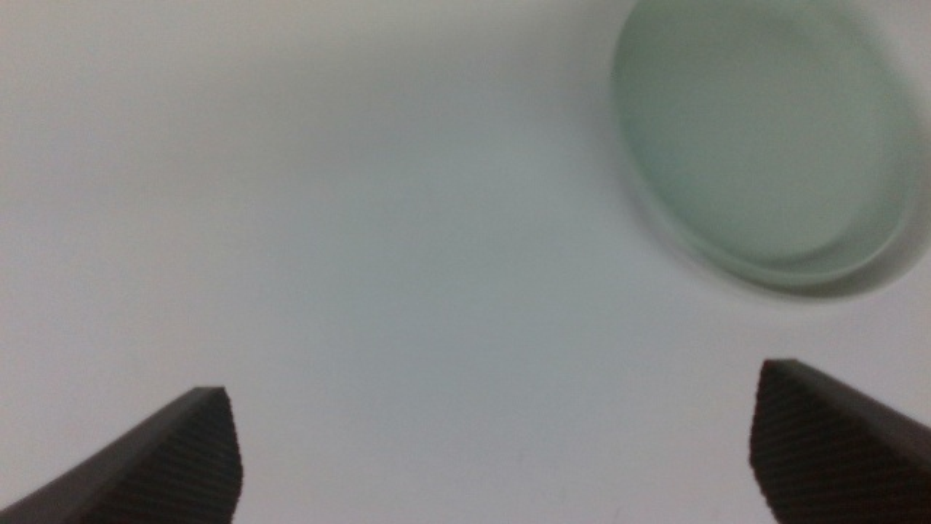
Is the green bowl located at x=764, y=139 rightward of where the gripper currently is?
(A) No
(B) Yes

(B) Yes

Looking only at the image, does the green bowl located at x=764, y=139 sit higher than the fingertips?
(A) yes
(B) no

(A) yes

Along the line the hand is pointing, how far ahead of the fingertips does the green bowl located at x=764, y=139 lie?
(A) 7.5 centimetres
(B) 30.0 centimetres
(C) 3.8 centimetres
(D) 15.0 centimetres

(B) 30.0 centimetres

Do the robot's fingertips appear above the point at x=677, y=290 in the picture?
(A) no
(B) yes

(A) no

